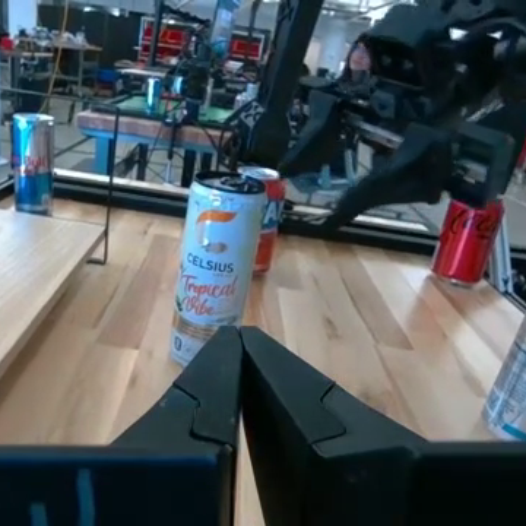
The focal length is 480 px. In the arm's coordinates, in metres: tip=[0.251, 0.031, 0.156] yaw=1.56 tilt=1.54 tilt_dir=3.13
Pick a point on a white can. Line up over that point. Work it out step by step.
White can: at (214, 271)
Where the gripper would land: below the picture
Gap right in the picture: about 0.010 m
Gap up in the picture: about 0.226 m
Picture right, in the arm's axes = (cos(yaw), sin(yaw)) = (cos(1.56), sin(1.56)) = (0.011, 1.000)
Picture up, in the arm's axes = (-sin(yaw), cos(yaw)) = (-1.000, 0.011)
Move = gap right * picture right + gap up * picture up = 0.010 * (0.011, 1.000) + 0.226 * (-1.000, 0.011) = (-0.226, 0.012) m
Goal = tip + move = (0.251, 0.031) + (-0.226, 0.012) = (0.025, 0.043) m
Length of the move = sqrt((-0.226)^2 + 0.012^2) = 0.226 m
Lined up before moving (within 0.02 m)? 0.226 >= 0.02, so no
